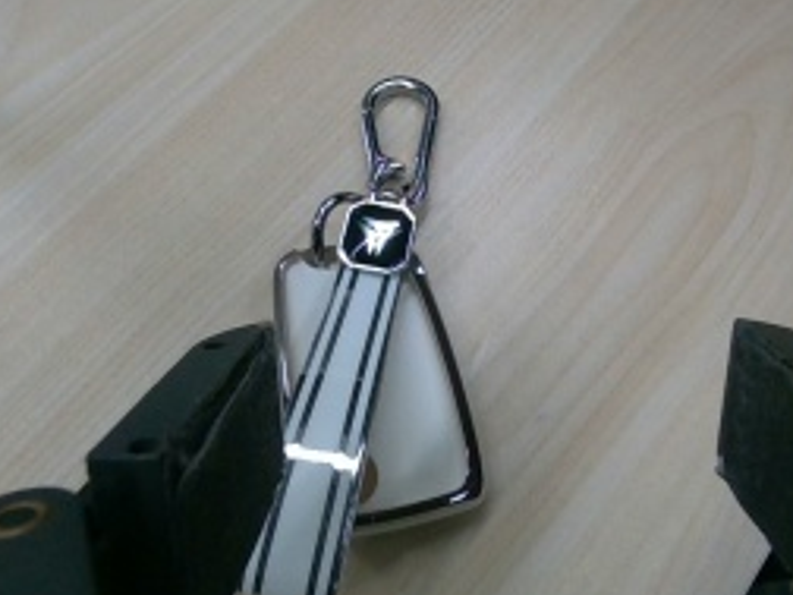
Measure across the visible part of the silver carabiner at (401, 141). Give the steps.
Actual size ≈ 1.8 cm
Edge pixels: (366, 141), (432, 141)
Size in pixels = 432 - 366 = 66 px
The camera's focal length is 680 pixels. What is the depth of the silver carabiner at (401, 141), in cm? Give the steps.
Distance = focal length * actual size / size in pixels = 680 * 1.8 / 66 = 18.5 cm
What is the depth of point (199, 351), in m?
0.09
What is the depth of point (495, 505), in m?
0.15
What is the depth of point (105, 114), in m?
0.20
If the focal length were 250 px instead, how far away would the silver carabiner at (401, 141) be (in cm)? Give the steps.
Distance = focal length * actual size / size in pixels = 250 * 1.8 / 66 = 6.8 cm
